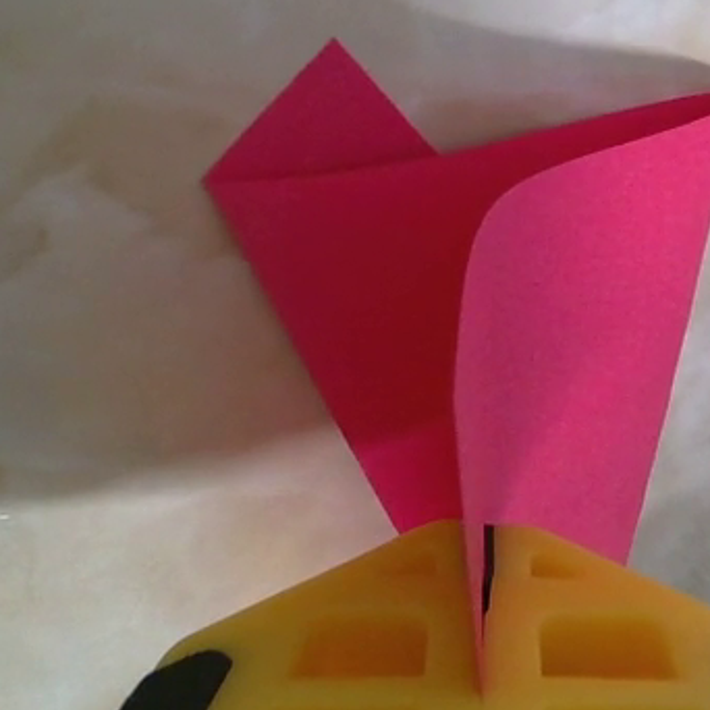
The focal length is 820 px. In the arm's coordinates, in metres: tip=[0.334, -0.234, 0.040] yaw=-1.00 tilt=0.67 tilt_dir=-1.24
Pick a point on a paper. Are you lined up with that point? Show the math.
Paper: pixel (484, 302)
Where the gripper would land, going straight down: (391, 460)
Error right in the image: about 0.014 m
Error up in the image: about 0.021 m
Image right, in the arm's axes = (cos(yaw), sin(yaw)) = (cos(-1.00), sin(-1.00)) = (0.540, -0.841)
Image up, in the arm's axes = (-sin(yaw), cos(yaw)) = (0.841, 0.540)
Move = error right * image right + error up * image up = 0.014 * (0.540, -0.841) + 0.021 * (0.841, 0.540) = (0.025, 0.000) m
New position = tip + move = (0.334, -0.234) + (0.025, 0.000) = (0.359, -0.234) m
Distance to move = sqrt(0.025^2 + 0.000^2) = 0.025 m
Lined up (within 0.02 m)? 0.025 >= 0.02, so no
